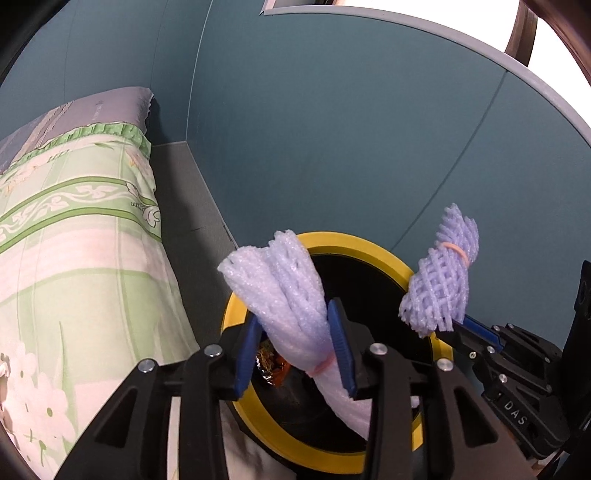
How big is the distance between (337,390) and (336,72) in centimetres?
45.0

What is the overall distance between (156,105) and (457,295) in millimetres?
1596

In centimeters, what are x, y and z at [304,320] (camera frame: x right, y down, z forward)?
(0.4, 3.1, 9.8)

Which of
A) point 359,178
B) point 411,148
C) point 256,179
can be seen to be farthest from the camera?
point 256,179

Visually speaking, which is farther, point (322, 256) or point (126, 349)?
point (322, 256)

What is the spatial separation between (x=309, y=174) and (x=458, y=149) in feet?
0.999

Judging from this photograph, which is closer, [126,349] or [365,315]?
[126,349]

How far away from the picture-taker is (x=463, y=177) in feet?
0.714

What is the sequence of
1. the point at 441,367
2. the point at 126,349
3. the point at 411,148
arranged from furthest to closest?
the point at 411,148
the point at 126,349
the point at 441,367

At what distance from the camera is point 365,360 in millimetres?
72

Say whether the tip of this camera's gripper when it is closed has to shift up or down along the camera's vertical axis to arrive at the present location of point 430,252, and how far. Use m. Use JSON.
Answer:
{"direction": "up", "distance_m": 0.034}

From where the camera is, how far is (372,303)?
0.310m

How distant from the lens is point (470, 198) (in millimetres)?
217

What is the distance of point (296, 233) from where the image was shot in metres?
0.550

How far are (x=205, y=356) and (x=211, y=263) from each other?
81.9 cm

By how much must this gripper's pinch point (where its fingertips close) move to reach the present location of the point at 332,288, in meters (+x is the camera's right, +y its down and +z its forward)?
(0.051, 0.017, 0.178)

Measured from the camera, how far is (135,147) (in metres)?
0.387

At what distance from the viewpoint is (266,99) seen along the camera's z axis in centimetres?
49.8

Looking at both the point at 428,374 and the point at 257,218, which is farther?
the point at 257,218

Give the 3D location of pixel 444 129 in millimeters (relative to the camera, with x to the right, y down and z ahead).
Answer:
(191, -157, 215)

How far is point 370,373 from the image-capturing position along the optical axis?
0.219 ft

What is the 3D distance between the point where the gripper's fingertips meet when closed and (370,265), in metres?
0.186

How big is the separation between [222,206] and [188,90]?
2.900 ft

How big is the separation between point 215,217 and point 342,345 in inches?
38.98

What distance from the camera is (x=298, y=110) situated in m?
0.422

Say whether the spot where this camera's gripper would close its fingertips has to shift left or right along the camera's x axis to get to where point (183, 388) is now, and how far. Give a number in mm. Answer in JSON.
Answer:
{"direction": "left", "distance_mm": 34}

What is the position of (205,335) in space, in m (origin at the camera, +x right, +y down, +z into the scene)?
(-0.298, 0.280, 0.673)
